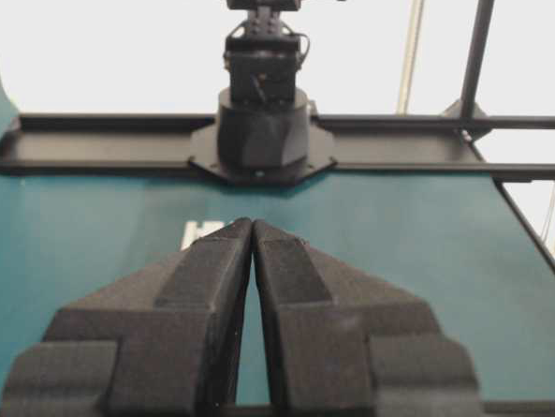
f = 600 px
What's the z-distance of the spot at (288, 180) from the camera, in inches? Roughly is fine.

Maybe 30 in.

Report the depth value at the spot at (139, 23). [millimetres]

Depth: 1029 mm.

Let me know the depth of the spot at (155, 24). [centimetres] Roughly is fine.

The camera is 103 cm from the spot at (155, 24).

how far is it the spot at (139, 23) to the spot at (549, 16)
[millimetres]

Roughly 727 mm in a straight line.

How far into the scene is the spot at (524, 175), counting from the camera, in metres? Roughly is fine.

That's 0.83 m.

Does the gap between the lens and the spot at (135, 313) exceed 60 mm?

Yes

